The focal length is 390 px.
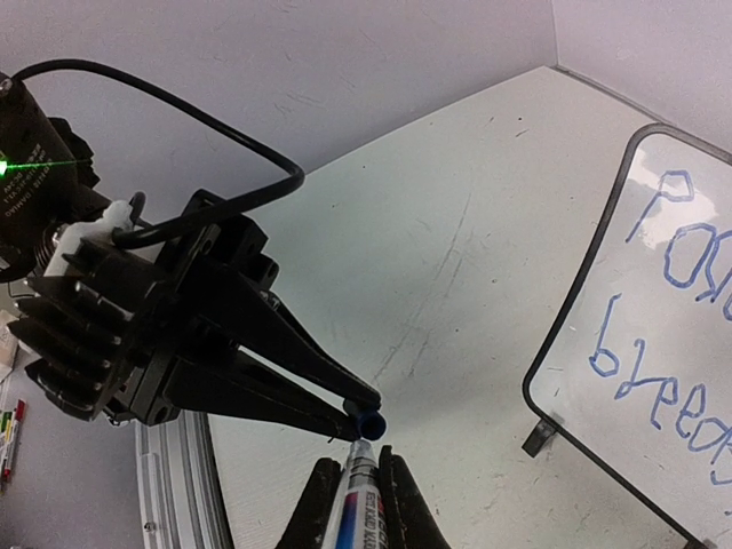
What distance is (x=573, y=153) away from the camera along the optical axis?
447mm

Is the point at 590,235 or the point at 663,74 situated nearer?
the point at 590,235

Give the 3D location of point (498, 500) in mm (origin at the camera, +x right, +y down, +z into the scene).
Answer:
(106, 168, 253)

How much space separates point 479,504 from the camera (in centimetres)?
25.6

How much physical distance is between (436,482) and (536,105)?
550 mm

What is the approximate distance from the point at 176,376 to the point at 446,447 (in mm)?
236

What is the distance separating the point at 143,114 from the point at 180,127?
58mm

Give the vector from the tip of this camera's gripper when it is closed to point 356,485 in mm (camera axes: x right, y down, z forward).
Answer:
(-3, -7, -17)

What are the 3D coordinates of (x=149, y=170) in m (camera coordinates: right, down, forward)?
(-0.314, -0.161, 0.522)

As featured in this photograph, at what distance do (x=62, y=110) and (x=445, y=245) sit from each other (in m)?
0.547

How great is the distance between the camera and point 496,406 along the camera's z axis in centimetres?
30.1

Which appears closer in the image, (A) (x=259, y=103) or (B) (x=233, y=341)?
(B) (x=233, y=341)

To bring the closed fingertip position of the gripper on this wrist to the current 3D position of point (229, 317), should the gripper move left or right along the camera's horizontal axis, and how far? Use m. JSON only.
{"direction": "left", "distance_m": 0.050}

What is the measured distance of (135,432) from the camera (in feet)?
1.280

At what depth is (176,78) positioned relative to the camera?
0.458 metres

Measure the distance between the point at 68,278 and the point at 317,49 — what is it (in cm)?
55.3

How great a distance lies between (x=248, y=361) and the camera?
0.154m

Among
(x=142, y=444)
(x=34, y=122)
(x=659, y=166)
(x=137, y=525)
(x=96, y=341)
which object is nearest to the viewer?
(x=96, y=341)

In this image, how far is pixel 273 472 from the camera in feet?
1.075

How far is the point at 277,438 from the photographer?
0.350 meters

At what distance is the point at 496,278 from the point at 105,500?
1.675 ft

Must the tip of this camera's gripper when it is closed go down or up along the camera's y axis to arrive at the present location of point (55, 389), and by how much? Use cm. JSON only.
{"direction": "up", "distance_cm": 3.0}

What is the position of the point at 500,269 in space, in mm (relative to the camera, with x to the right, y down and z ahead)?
(144, -9, 382)

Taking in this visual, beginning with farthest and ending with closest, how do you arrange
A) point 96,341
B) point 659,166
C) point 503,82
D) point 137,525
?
point 503,82
point 137,525
point 659,166
point 96,341

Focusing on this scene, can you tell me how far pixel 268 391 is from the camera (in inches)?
5.60

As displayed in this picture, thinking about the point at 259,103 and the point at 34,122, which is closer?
the point at 34,122

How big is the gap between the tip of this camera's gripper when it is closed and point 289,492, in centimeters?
26.5
